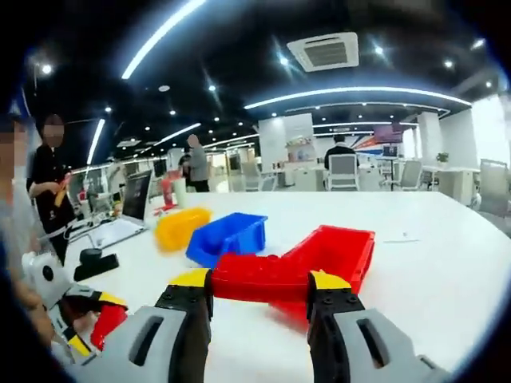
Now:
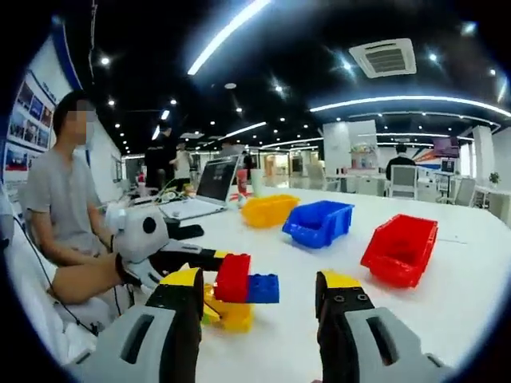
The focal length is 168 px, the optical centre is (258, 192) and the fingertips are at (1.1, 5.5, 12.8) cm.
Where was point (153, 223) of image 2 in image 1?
[51, 271]
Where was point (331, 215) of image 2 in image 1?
[231, 237]
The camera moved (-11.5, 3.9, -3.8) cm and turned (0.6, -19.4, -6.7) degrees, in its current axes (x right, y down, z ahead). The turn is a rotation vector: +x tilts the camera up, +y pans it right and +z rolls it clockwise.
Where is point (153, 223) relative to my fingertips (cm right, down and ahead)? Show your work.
Match in image 1: (51, 271)
Lens distortion: too large to triangulate
Depth ≈ 19.1 cm
Right of the camera ≈ -14.1 cm
Down from the camera ≈ 4.2 cm
Offset = (right, down, depth) - fingertips = (-14.1, 4.2, 19.1) - (1.1, 5.5, 12.8) = (-15.2, -1.3, 6.3) cm
Between the fingers? no
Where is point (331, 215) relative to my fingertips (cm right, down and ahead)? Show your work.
Match in image 1: (231, 237)
Lens distortion: too large to triangulate
Depth ≈ 33.7 cm
Right of the camera ≈ 15.7 cm
Down from the camera ≈ 4.8 cm
Offset = (right, down, depth) - fingertips = (15.7, 4.8, 33.7) - (1.1, 5.5, 12.8) = (14.6, -0.7, 20.9) cm
Between the fingers? no
